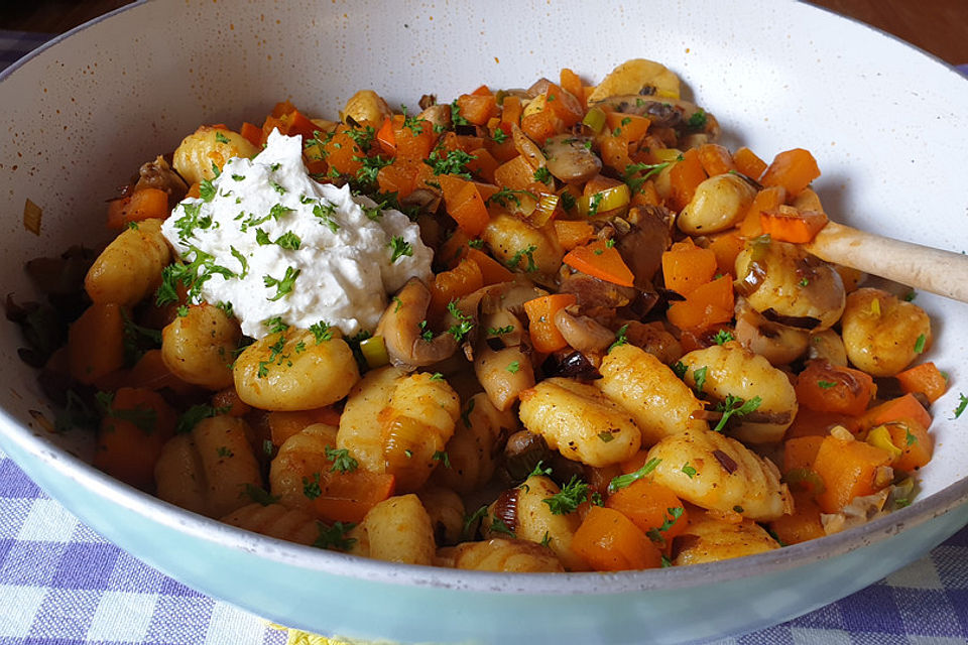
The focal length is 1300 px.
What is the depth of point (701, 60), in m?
0.464
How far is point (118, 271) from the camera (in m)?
0.366
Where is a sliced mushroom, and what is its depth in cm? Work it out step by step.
Location: (412, 330)
Edge pixels: (403, 285), (422, 366)
Span in pixels = √((422 − 403)² + (366 − 285)²) = 83 px
Physical span ≈ 2.3 cm
Depth = focal length × physical span / span in pixels = 1300 × 2.3 / 83 = 36.0 cm
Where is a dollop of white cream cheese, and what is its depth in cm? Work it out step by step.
Location: (294, 243)
Edge pixels: (171, 213), (426, 279)
Span in pixels = √((426 − 171)² + (279 − 213)²) = 263 px
Physical span ≈ 7.4 cm
Depth = focal length × physical span / span in pixels = 1300 × 7.4 / 263 = 36.6 cm
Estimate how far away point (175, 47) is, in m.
0.438
